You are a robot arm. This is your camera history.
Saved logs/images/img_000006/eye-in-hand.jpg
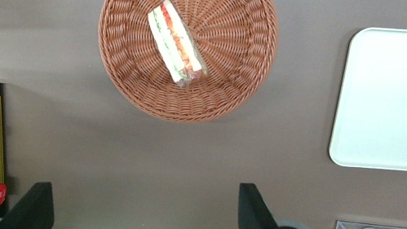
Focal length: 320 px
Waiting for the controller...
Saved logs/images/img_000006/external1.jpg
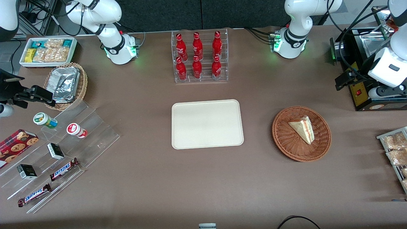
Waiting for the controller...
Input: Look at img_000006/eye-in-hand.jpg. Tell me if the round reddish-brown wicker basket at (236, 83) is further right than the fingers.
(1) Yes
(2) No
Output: 1
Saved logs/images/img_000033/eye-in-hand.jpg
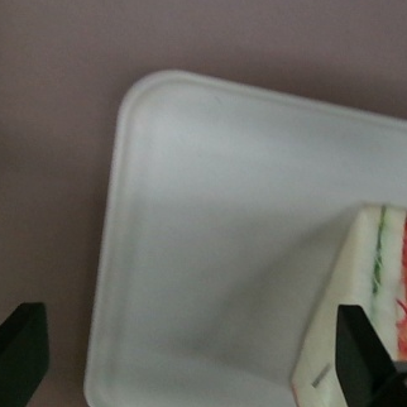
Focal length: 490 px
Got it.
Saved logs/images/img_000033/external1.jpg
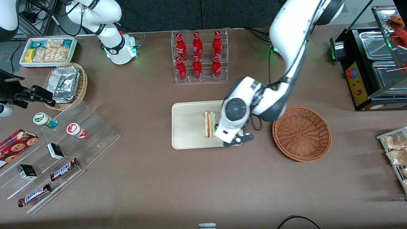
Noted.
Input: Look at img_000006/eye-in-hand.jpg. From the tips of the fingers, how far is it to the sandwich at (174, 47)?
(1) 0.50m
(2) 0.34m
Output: 2
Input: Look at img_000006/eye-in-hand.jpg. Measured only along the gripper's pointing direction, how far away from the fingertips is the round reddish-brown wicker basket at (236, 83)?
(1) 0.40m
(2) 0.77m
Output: 1
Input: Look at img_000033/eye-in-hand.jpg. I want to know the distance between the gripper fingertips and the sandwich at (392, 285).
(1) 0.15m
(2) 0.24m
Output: 1
